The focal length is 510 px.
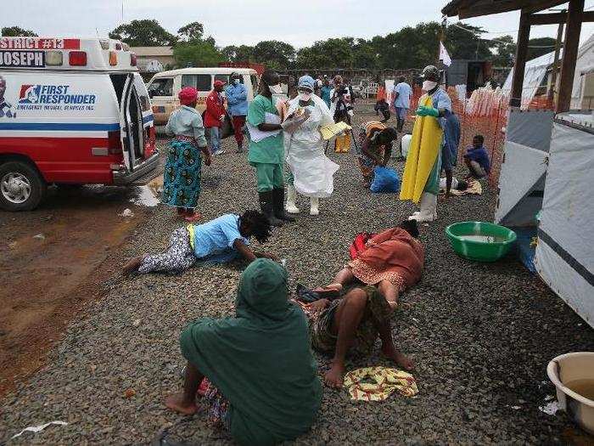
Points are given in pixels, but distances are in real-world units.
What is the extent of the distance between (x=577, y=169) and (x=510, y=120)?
243 centimetres

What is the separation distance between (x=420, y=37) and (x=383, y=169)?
191 feet

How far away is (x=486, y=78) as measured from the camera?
26125mm

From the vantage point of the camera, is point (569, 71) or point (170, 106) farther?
point (170, 106)

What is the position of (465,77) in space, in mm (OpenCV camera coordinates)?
(8585, -7396, 26109)

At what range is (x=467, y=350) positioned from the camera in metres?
3.65

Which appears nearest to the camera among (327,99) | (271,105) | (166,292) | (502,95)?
(166,292)

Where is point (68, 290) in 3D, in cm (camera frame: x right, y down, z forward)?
(-229, 67, 512)

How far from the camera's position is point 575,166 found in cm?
368

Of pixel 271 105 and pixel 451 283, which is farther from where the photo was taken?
pixel 271 105

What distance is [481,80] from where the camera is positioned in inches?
1032

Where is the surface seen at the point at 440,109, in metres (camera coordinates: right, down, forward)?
(1.70, -1.35, 6.07)

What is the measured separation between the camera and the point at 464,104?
47.4ft

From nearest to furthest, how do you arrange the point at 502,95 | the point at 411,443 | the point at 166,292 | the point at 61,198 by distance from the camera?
the point at 411,443 → the point at 166,292 → the point at 61,198 → the point at 502,95

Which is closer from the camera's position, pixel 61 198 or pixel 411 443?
pixel 411 443

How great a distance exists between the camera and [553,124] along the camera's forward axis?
4.20m

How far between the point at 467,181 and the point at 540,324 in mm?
5107

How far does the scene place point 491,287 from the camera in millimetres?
4668

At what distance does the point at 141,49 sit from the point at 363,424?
58415 millimetres

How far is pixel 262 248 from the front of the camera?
19.1ft

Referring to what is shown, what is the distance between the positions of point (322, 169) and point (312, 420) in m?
4.43

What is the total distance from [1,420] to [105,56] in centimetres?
557

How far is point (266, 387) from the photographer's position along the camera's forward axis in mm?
2561
